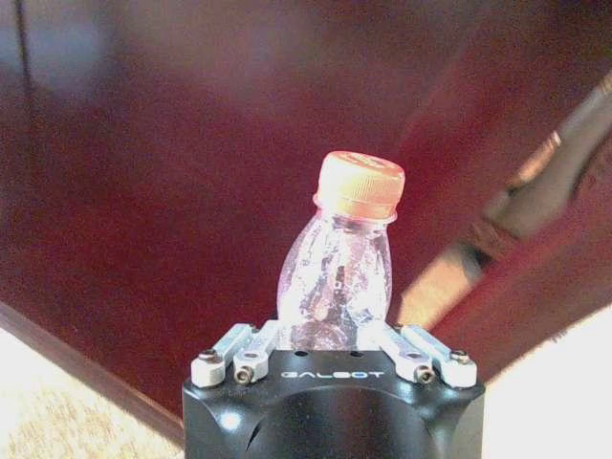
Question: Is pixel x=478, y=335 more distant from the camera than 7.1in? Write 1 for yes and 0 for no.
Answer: 1

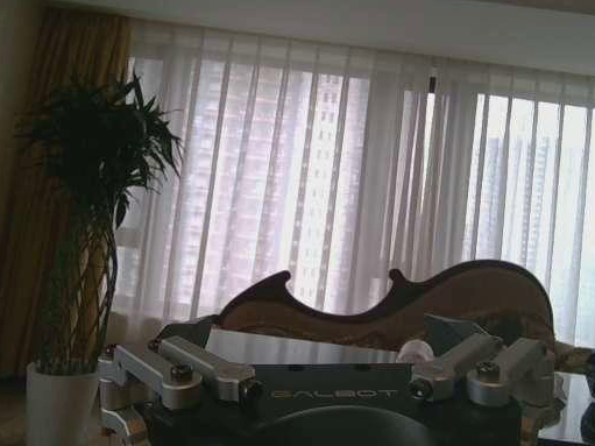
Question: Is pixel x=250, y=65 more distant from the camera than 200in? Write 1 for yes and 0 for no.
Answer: 0

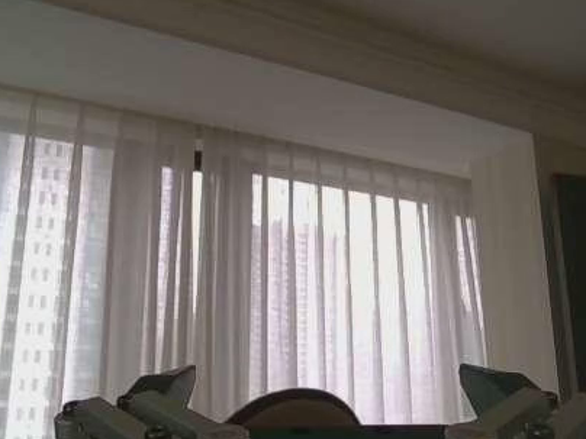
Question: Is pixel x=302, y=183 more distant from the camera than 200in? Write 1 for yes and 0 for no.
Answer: 0

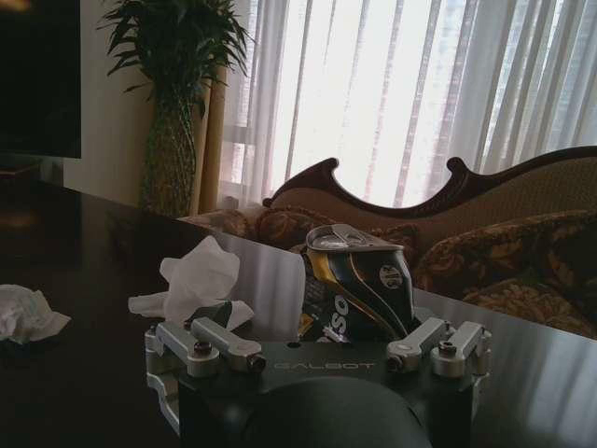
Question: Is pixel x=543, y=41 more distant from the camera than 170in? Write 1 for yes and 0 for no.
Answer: 0

